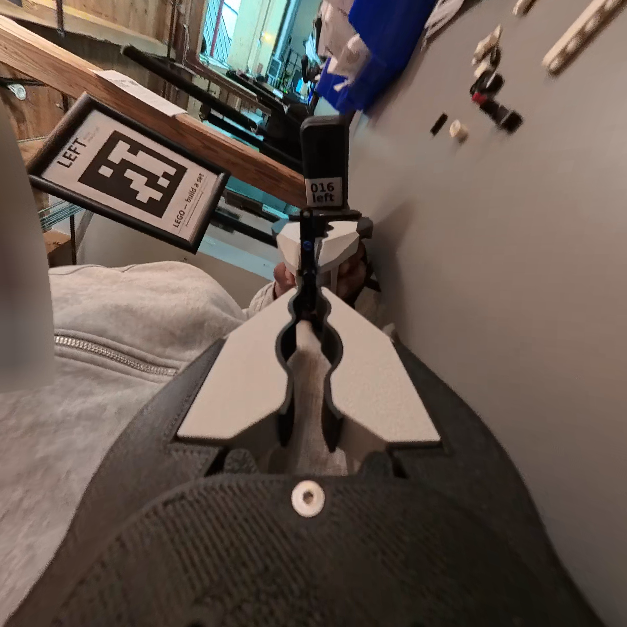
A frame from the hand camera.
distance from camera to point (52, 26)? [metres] 2.391 m
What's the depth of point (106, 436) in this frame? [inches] 6.4 in
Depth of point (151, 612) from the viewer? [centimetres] 3.8 cm
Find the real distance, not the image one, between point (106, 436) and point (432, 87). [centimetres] 41.8 cm
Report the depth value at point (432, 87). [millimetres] 284 mm
